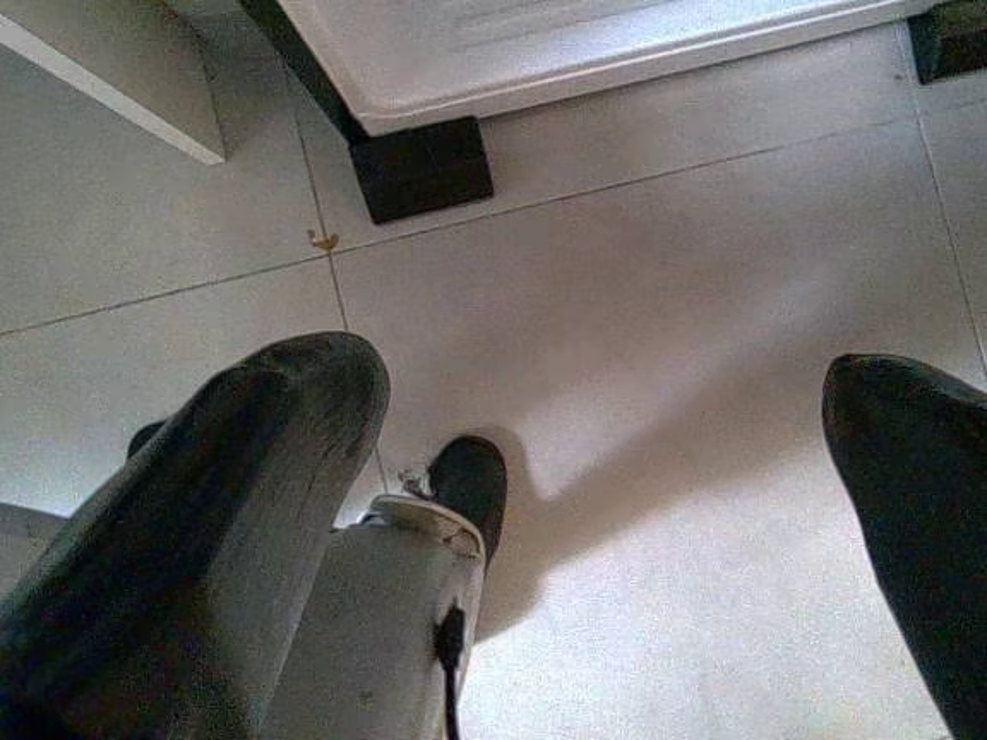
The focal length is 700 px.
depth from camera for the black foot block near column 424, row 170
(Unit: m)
0.619 metres.
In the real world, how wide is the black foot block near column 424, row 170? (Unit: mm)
70 millimetres.
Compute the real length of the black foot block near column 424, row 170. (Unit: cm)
11.4 centimetres.
